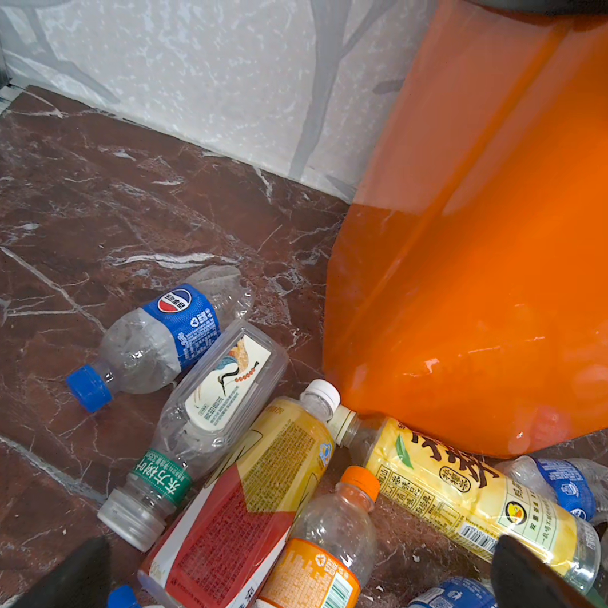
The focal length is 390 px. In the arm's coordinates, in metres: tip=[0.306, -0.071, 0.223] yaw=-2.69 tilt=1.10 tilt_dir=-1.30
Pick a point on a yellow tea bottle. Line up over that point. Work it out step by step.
Yellow tea bottle: at (441, 482)
Spot straight below the gripper: (207, 601)
Error right in the image: about 0.167 m
Error up in the image: about 0.072 m
Image right, in the arm's axes = (cos(yaw), sin(yaw)) = (cos(-2.69), sin(-2.69)) = (-0.900, -0.436)
Image up, in the arm's axes = (-sin(yaw), cos(yaw)) = (0.436, -0.900)
Move = error right * image right + error up * image up = 0.167 * (-0.900, -0.436) + 0.072 * (0.436, -0.900) = (-0.119, -0.138) m
Goal = tip + move = (0.306, -0.071) + (-0.119, -0.138) = (0.187, -0.209) m
Length of the move = sqrt((-0.119)^2 + (-0.138)^2) = 0.182 m
Lined up to begin with (within 0.02 m)? 0.182 >= 0.02, so no
